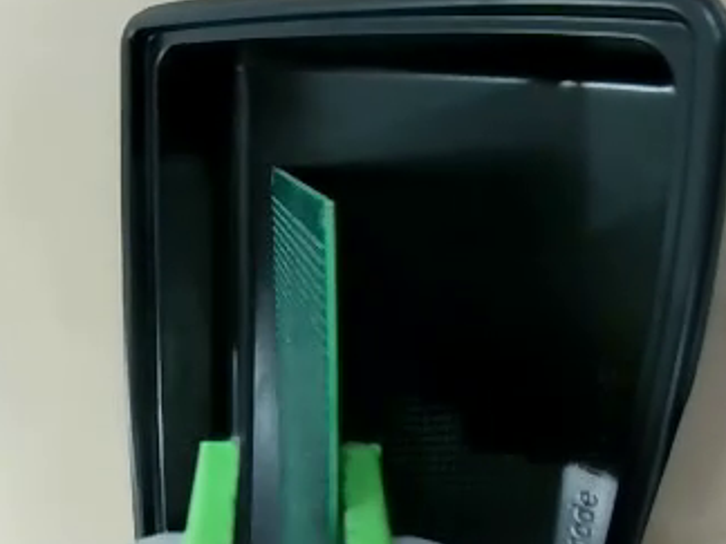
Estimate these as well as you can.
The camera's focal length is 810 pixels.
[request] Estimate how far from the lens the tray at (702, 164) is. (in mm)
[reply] 109
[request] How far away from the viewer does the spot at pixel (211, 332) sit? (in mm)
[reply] 211
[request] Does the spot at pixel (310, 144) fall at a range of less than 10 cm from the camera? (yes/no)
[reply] No
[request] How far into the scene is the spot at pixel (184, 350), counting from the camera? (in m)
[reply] 0.206
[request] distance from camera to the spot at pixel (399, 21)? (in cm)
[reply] 14.0
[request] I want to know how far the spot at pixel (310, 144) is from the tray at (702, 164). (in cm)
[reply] 10.4
